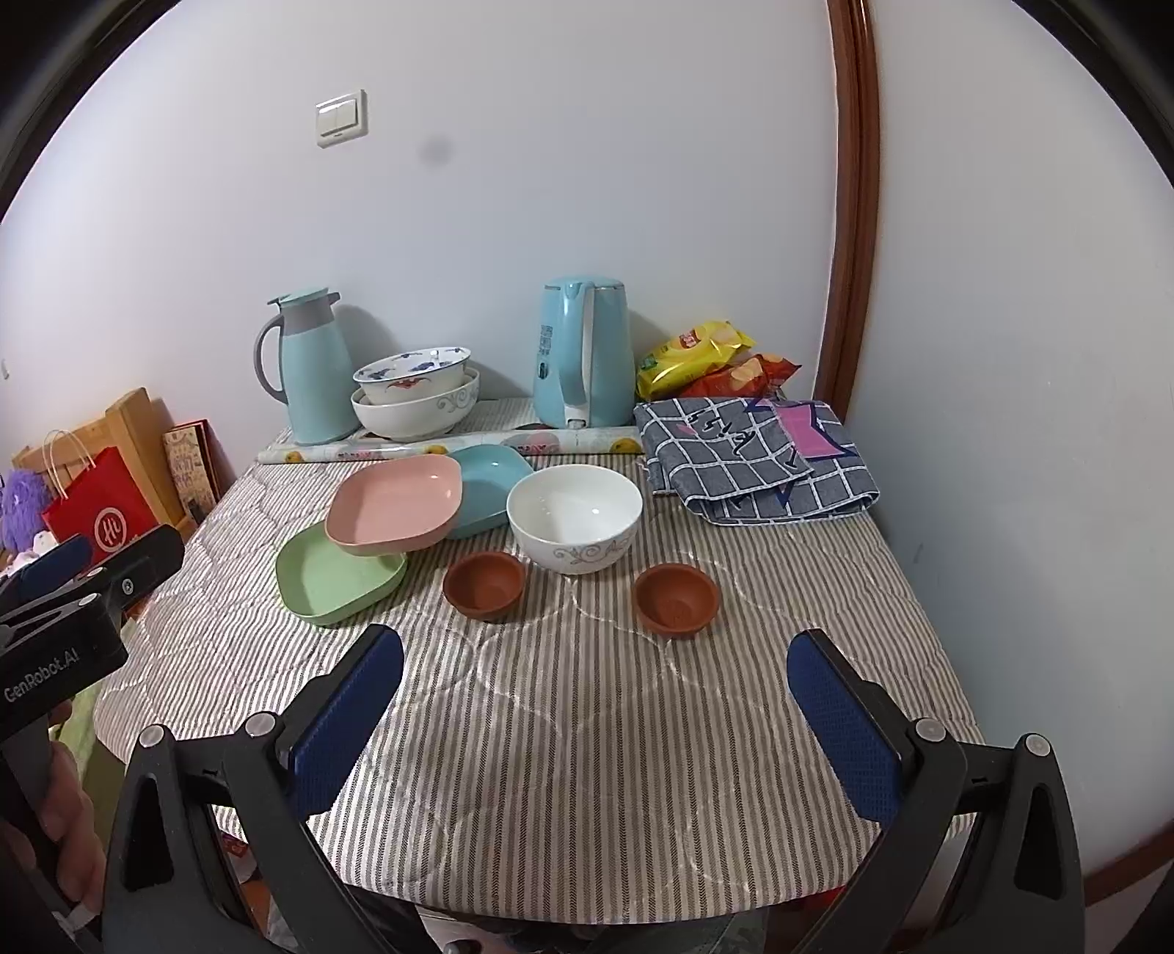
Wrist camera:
If the light blue kettle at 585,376 were picked up and set down at the pink plate at 397,505, it would have traveled across the image to the left.
Which way the light blue kettle moves to reach the green plate at 323,584, left or right in the image: left.
Toward the green plate at 323,584, the light blue kettle must move in the image in this vertical direction: down.
